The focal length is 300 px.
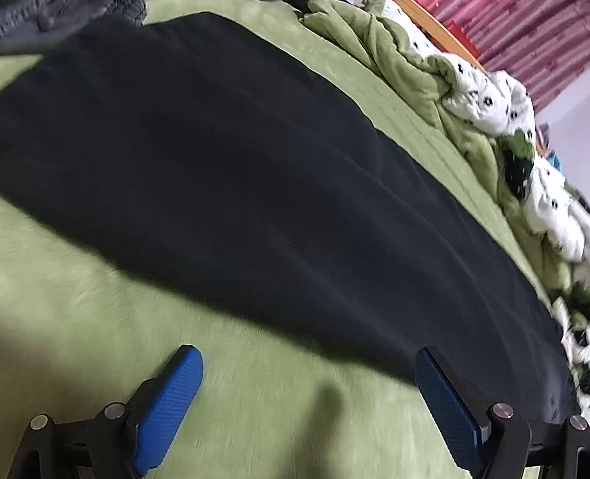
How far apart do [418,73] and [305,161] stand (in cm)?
62.1

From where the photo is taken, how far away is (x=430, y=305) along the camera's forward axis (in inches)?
7.54

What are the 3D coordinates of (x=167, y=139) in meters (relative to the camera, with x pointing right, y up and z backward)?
(-0.064, 0.052, -0.136)

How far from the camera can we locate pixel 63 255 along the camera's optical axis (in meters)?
0.094

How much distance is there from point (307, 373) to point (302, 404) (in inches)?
0.61

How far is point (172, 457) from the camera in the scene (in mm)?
78

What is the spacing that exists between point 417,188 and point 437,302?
0.570ft

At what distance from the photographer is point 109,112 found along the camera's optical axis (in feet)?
0.396

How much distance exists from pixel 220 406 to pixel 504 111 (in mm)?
877

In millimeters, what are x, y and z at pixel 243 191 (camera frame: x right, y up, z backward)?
(-26, 25, -150)

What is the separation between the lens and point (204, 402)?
0.097 metres

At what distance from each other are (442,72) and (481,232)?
46.2 centimetres

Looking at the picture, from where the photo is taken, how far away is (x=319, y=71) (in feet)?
1.337

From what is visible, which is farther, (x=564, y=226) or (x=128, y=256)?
(x=564, y=226)

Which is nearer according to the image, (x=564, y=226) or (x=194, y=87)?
(x=194, y=87)

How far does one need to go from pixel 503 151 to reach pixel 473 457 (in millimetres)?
870

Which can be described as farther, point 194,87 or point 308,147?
point 308,147

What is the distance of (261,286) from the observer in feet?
0.435

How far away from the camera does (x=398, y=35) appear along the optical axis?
0.588m

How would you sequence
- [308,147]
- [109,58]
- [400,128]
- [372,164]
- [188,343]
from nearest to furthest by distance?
[188,343] → [109,58] → [308,147] → [372,164] → [400,128]

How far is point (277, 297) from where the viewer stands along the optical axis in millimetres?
134

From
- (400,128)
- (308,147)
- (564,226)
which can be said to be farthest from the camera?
(564,226)

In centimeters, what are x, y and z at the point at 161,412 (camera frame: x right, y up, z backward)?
(-4.0, -4.9, -7.1)
